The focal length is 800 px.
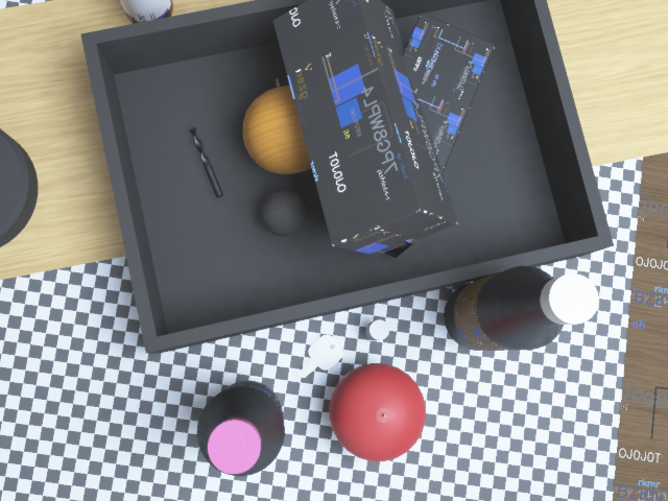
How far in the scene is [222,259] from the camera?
27.41 inches

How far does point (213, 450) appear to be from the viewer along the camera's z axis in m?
0.455

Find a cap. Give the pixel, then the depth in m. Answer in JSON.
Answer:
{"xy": [377, 330], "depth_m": 0.671}

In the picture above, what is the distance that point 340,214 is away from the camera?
0.581 meters

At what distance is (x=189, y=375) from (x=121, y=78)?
0.268 metres

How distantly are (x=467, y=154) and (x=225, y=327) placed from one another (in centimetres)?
27.1

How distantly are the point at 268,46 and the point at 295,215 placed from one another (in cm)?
16.7

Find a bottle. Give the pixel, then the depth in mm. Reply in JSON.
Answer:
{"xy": [518, 309], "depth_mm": 536}

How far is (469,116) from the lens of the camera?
28.71 inches

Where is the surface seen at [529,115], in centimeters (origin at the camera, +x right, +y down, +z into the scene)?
(17.8, -12.3, 73.3)

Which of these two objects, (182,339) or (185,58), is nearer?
(182,339)

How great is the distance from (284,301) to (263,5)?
9.74 inches

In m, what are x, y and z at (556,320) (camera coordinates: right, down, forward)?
(0.135, 0.043, 0.488)

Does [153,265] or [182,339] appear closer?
[182,339]

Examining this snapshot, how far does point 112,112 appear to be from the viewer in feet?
2.111

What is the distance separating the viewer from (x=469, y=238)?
715 mm

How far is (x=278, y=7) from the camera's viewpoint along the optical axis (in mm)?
654

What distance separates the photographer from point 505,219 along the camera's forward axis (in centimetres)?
71.9
